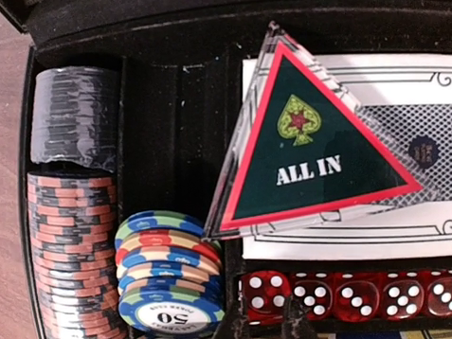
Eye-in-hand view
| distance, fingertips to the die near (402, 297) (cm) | 4.6 |
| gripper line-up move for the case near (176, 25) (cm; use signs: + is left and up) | (2.8, 8.3) |
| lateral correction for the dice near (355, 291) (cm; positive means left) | -3.0 |
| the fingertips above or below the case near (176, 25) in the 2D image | below |
